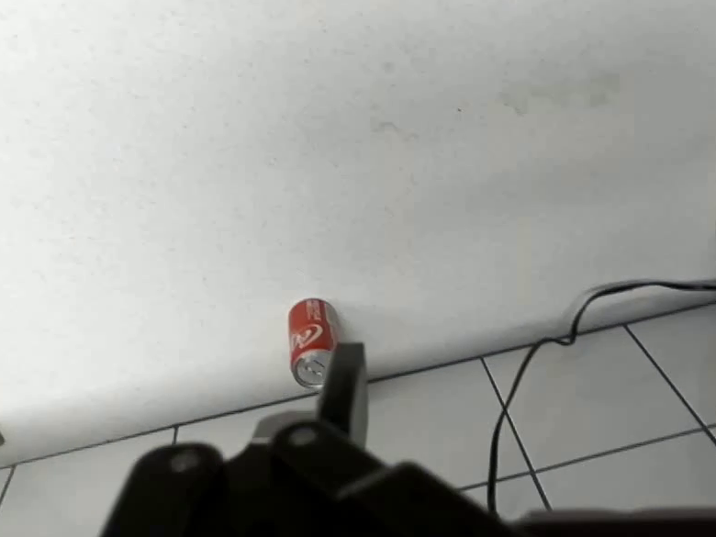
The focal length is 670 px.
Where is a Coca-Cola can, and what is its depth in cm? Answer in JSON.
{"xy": [309, 317], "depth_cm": 77.1}
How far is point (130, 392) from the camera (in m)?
0.817
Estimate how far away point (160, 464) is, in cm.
10.6
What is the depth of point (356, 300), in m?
0.801
